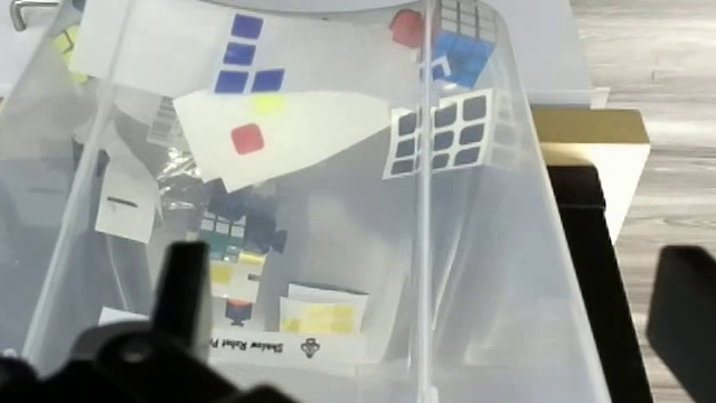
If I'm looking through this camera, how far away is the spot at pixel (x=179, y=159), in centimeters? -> 42.6 centimeters.
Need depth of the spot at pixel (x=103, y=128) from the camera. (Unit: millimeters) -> 382 millimeters.
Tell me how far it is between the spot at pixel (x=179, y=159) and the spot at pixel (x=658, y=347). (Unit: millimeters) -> 306 millimeters.
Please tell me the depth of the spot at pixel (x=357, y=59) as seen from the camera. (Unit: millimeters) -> 410 millimeters.
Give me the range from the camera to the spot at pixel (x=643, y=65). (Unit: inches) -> 62.1 inches.
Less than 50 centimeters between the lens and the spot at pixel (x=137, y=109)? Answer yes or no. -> Yes.
